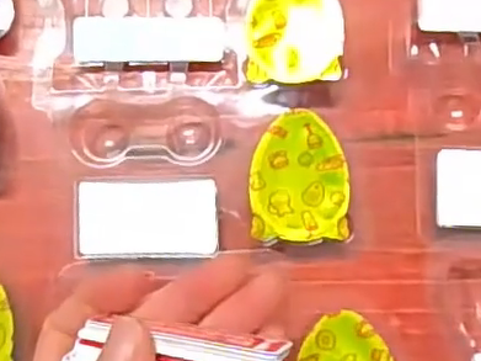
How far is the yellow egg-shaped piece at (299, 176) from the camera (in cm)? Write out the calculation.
Opposite edges: (299, 109), (299, 244)
Physical size: about 5.4 cm
Size in pixels = 244 - 109 = 135 px
Focal length: about 700 px
Depth = focal length * physical size / size in pixels = 700 * 5.4 / 135 = 28.0 cm
